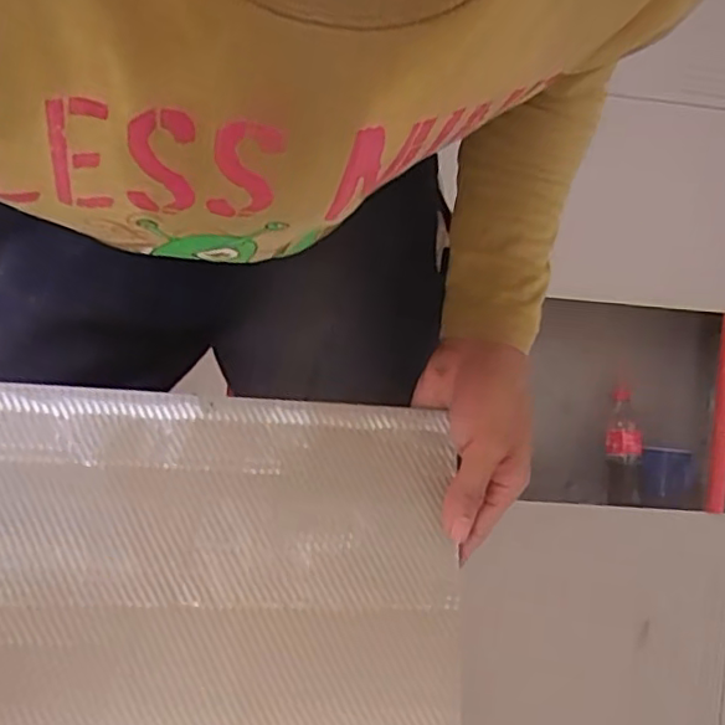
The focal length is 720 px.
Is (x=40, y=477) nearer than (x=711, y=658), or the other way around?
(x=40, y=477)

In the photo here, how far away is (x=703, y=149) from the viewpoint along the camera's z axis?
1.144 meters

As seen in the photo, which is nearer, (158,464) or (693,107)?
(158,464)

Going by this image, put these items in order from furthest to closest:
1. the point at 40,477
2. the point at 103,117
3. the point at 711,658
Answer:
the point at 711,658, the point at 40,477, the point at 103,117

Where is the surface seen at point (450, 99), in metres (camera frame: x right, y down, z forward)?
(0.030, -0.091, 0.250)

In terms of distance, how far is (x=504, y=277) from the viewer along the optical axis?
455mm

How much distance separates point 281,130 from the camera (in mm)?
236

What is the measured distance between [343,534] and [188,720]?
0.129 metres

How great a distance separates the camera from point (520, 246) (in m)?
0.456

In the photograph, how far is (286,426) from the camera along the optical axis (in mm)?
444

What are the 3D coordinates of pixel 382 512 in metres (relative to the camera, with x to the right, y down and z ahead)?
(0.012, 0.091, 0.436)

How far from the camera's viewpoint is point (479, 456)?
0.422 m

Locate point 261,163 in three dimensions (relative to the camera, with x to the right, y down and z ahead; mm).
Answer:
(-35, -68, 247)

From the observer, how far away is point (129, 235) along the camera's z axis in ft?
0.947

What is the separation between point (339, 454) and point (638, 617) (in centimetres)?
82.3

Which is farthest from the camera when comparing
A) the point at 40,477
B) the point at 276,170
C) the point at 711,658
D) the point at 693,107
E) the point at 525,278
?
the point at 693,107

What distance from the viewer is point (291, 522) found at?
0.428 m

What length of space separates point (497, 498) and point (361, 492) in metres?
0.083

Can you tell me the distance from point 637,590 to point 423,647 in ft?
2.574

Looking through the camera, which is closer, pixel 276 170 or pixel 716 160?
pixel 276 170

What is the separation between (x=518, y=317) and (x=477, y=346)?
1.43 inches

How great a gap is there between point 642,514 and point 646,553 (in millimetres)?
57

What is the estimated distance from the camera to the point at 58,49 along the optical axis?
202 mm
